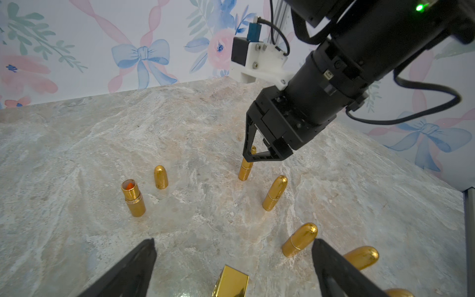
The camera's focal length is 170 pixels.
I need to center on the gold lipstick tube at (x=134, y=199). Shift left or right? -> left
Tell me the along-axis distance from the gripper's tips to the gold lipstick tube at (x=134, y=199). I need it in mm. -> Estimated 98 mm.
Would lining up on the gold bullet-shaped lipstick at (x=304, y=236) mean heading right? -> Yes.
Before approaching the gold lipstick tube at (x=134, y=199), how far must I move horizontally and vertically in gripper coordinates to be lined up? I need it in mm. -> In the gripper frame, pointing the fingers straight at the gold lipstick tube at (x=134, y=199) calls for a shift of 125 mm left and 57 mm down.
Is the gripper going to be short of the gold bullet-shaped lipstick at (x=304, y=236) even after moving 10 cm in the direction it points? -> No.
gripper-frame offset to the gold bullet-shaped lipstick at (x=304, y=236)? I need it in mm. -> Go 83 mm right, 87 mm down and 71 mm forward.
